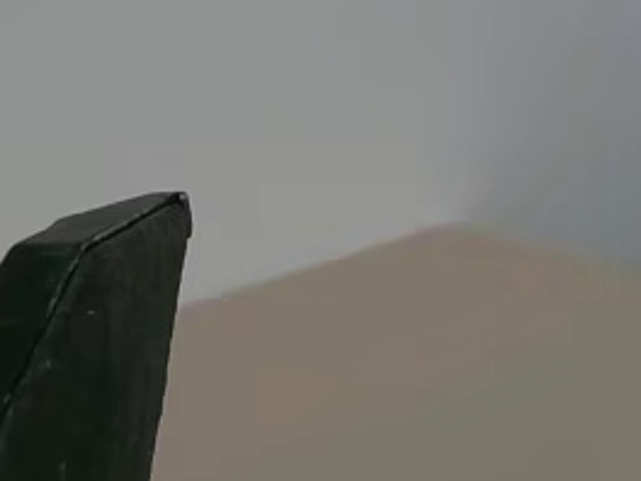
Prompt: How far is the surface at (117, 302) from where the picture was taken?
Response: 8.7 centimeters.

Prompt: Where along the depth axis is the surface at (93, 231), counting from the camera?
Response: 8.7 centimeters.

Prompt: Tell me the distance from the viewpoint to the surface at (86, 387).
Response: 7.9 centimeters.

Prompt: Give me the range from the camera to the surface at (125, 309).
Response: 8.8 centimeters.

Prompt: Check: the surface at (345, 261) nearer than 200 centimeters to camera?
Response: Yes.

